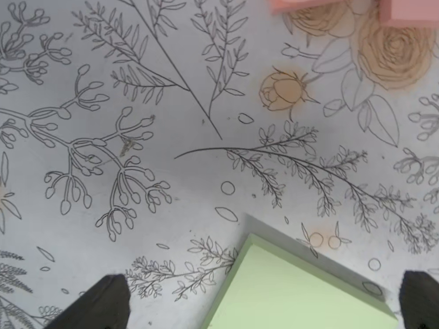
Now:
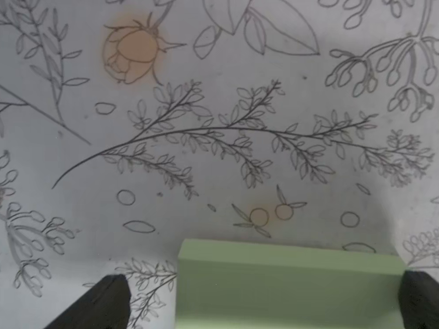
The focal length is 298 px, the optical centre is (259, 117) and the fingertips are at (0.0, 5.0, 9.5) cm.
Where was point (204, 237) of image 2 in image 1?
[270, 240]
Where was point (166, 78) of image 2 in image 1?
[297, 118]
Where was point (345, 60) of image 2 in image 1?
[410, 157]
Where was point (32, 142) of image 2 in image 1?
[177, 118]
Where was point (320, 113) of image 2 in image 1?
[383, 184]
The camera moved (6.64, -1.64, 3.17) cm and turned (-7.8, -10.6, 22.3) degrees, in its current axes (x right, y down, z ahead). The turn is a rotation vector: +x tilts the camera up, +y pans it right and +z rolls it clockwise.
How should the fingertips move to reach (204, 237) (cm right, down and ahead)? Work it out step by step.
Match in image 1: (270, 240)
Lens distortion: small
Corrected for the turn = (270, 240) rotated by (7.8, 10.6, -22.3) degrees = (362, 176)
Disparity in x = 362 − 204 = 158 px
Pixels from centre = 362 − 259 = 103 px
Depth = (focal length × move right − pixels from centre × move ahead) ÷ disparity = (298 × 6.64 − 103 × 3.17) ÷ 158 = (1978.72 − 326.51) ÷ 158 = 1652.21 ÷ 158 = 10.5 cm
Right of the camera ≈ -2.0 cm
Down from the camera ≈ 4.0 cm
From the fingertips = (right, down, depth) − fingertips = (-2.0, 4.0, 10.5) − (0.0, 5.0, 9.5) = (-2.0, -1.0, 1.0) cm
Would the fingertips close on that exact spot? maybe
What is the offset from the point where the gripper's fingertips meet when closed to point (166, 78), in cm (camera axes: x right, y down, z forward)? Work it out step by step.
Match in image 1: (297, 118)
Lens distortion: small
Corrected for the turn = (297, 118) rotated by (7.8, 10.6, -22.3) degrees = (344, 51)
Disparity in x = 344 − 166 = 178 px
Pixels from centre = 344 − 259 = 85 px
Depth = (focal length × move right − pixels from centre × move ahead) ÷ disparity = (298 × 6.64 − 85 × 3.17) ÷ 178 = (1978.72 − 269.45) ÷ 178 = 1709.27 ÷ 178 = 9.6 cm
Right of the camera = (x − centre x) × depth ÷ focal length = (166 − 259) × 9.6 ÷ 298 = -3.0 cm
Down from the camera = (y − centre y) × depth ÷ focal length = (78 − 117) × 9.6 ÷ 298 = -1.3 cm
From the fingertips = (right, down, depth) − fingertips = (-3.0, -1.3, 9.6) − (0.0, 5.0, 9.5) = (-3.0, -6.3, 0.1) cm
Would the fingertips close on that exact spot? no
